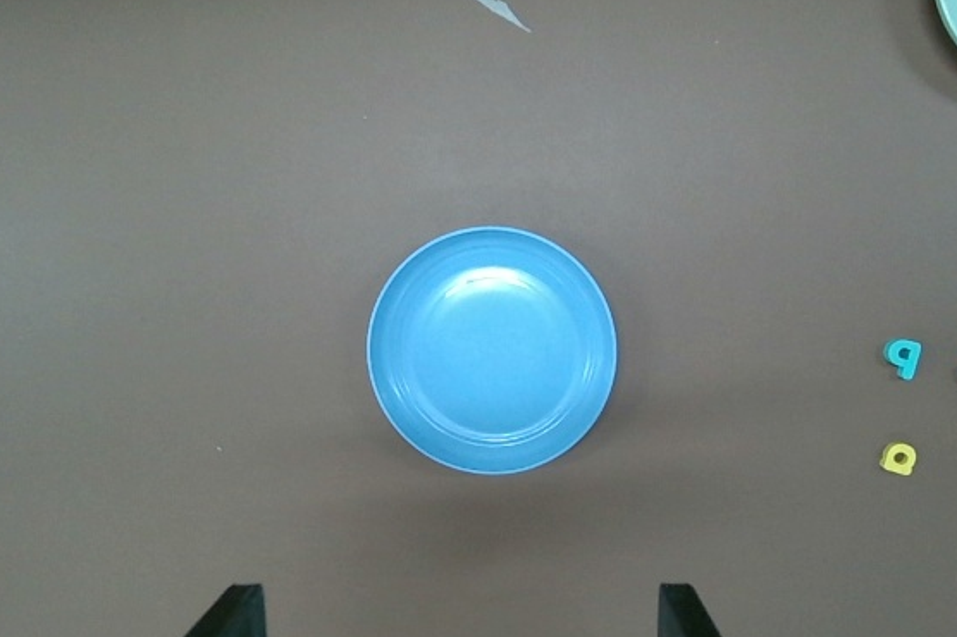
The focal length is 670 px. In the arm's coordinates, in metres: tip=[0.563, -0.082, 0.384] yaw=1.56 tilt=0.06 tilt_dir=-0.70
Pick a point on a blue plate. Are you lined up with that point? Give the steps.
Blue plate: pixel (493, 352)
Where the gripper would land: (512, 359)
Gap right in the picture ≈ -0.016 m
Gap up in the picture ≈ 0.007 m
Picture right, in the arm's axes = (cos(yaw), sin(yaw)) = (cos(1.56), sin(1.56)) = (0.011, 1.000)
Picture up, in the arm's axes = (-sin(yaw), cos(yaw)) = (-1.000, 0.011)
Move = gap right × picture right + gap up × picture up = -0.016 × (0.011, 1.000) + 0.007 × (-1.000, 0.011) = (-0.007, -0.016) m
New position = tip + move = (0.563, -0.082) + (-0.007, -0.016) = (0.556, -0.098) m
Length of the move = √((-0.007)² + (-0.016)²) = 0.017 m
Lined up (within 0.02 m)? 0.017 < 0.02, so yes
